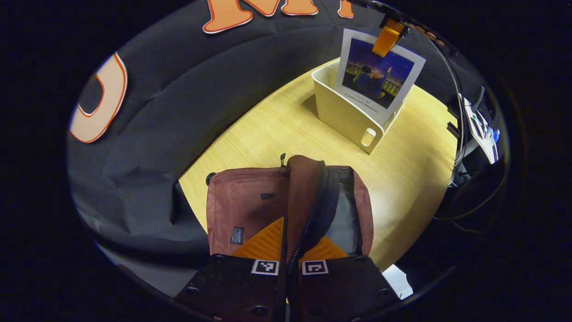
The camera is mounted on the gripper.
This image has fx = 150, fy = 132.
So how far away from us is point 325,68 in this picture? No need to be exact. Reply in plain English. It's about 313 millimeters away.
So how far away from us is point 270,217 in this picture? No need to be exact. Reply in plain English. It's about 301 millimeters away.
So how far away from us is point 233,263 in this picture? No need to be exact. Reply in plain English. It's about 60 millimeters away.
So how far away from us is point 303,262 in this picture? No need to be exact. Reply in plain English. It's about 67 millimeters away.
So how far away from us is point 274,171 in this picture? No need to be exact. Reply in plain English. It's about 339 millimeters away.
